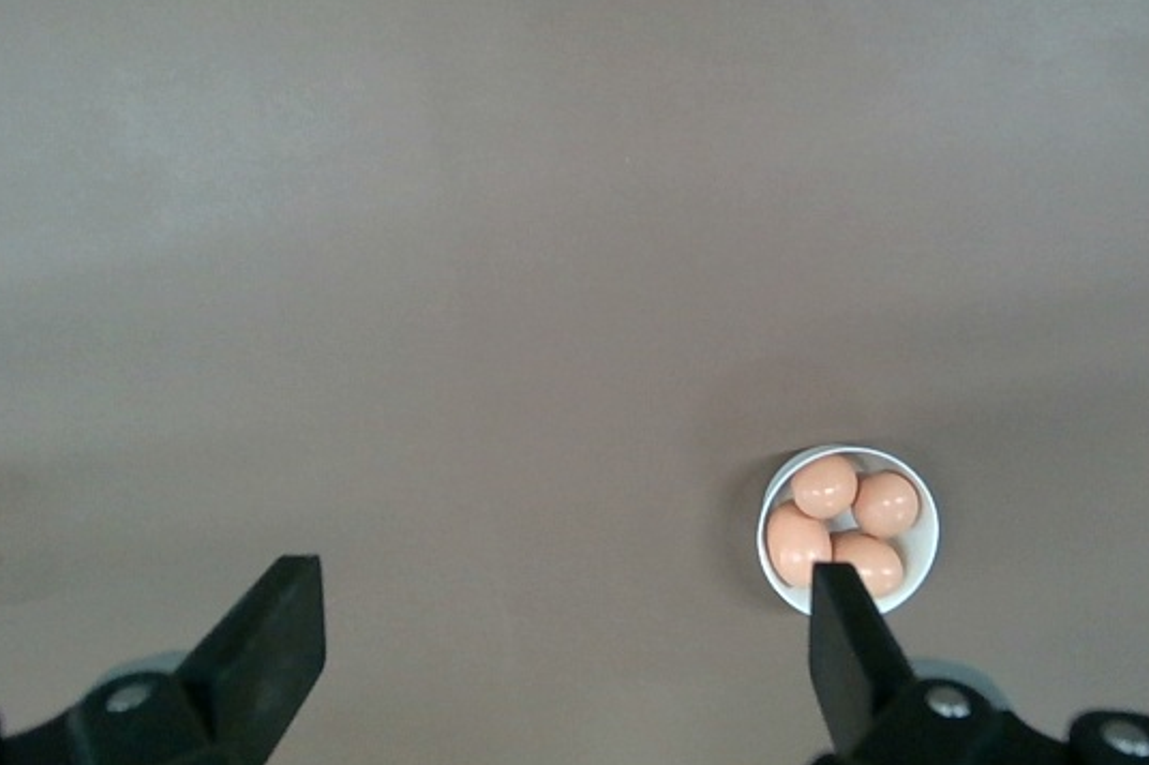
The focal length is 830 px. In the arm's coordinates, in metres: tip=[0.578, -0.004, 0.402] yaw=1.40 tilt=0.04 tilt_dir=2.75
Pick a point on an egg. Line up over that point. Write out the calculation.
Egg: at (798, 541)
Spot straight below the gripper: (602, 323)
Offset right in the picture: about 0.124 m
Offset up in the picture: about -0.137 m
Picture right, in the arm's axes = (cos(yaw), sin(yaw)) = (cos(1.40), sin(1.40)) = (0.170, 0.985)
Picture up, in the arm's axes = (-sin(yaw), cos(yaw)) = (-0.985, 0.170)
Move = offset right * picture right + offset up * picture up = 0.124 * (0.170, 0.985) + (-0.137) * (-0.985, 0.170) = (0.156, 0.099) m
Goal = tip + move = (0.578, -0.004) + (0.156, 0.099) = (0.734, 0.095) m
Length of the move = sqrt(0.156^2 + 0.099^2) = 0.185 m
Lined up before the move (within 0.02 m)? 0.185 >= 0.02, so no
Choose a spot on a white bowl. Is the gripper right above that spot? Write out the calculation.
White bowl: at (916, 543)
Spot straight below the gripper: (602, 323)
Offset right in the picture: about 0.202 m
Offset up in the picture: about -0.144 m
Picture right, in the arm's axes = (cos(yaw), sin(yaw)) = (cos(1.40), sin(1.40)) = (0.170, 0.985)
Picture up, in the arm's axes = (-sin(yaw), cos(yaw)) = (-0.985, 0.170)
Move = offset right * picture right + offset up * picture up = 0.202 * (0.170, 0.985) + (-0.144) * (-0.985, 0.170) = (0.176, 0.174) m
Goal = tip + move = (0.578, -0.004) + (0.176, 0.174) = (0.754, 0.170) m
Length of the move = sqrt(0.176^2 + 0.174^2) = 0.247 m
Lined up (within 0.02 m)? 0.247 >= 0.02, so no
